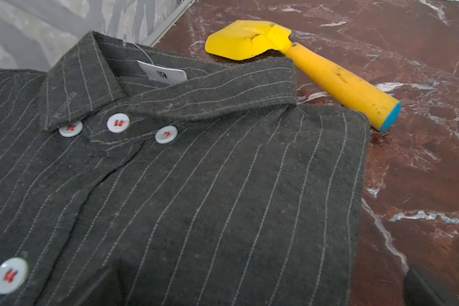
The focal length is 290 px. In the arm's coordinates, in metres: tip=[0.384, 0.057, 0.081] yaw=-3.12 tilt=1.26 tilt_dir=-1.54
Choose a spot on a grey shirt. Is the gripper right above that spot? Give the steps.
Grey shirt: pixel (224, 212)
Spot straight below the gripper: (259, 289)
Error right in the image: about -0.013 m
Error up in the image: about 0.023 m
Image right, in the arm's axes = (cos(yaw), sin(yaw)) = (cos(-3.12), sin(-3.12)) = (-1.000, -0.022)
Image up, in the arm's axes = (-sin(yaw), cos(yaw)) = (0.022, -1.000)
Move = error right * image right + error up * image up = -0.013 * (-1.000, -0.022) + 0.023 * (0.022, -1.000) = (0.014, -0.023) m
New position = tip + move = (0.384, 0.057) + (0.014, -0.023) = (0.398, 0.034) m
Distance to move = sqrt(0.014^2 + (-0.023)^2) = 0.027 m
Lined up (within 0.02 m)? 0.027 >= 0.02, so no
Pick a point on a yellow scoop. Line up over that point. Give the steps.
Yellow scoop: pixel (246, 38)
Spot straight below the gripper: (259, 289)
Error right in the image: about -0.011 m
Error up in the image: about 0.215 m
Image right, in the arm's axes = (cos(yaw), sin(yaw)) = (cos(-3.12), sin(-3.12)) = (-1.000, -0.022)
Image up, in the arm's axes = (-sin(yaw), cos(yaw)) = (0.022, -1.000)
Move = error right * image right + error up * image up = -0.011 * (-1.000, -0.022) + 0.215 * (0.022, -1.000) = (0.016, -0.215) m
New position = tip + move = (0.384, 0.057) + (0.016, -0.215) = (0.400, -0.158) m
Distance to move = sqrt(0.016^2 + (-0.215)^2) = 0.216 m
Lined up before the move (within 0.02 m)? 0.216 >= 0.02, so no
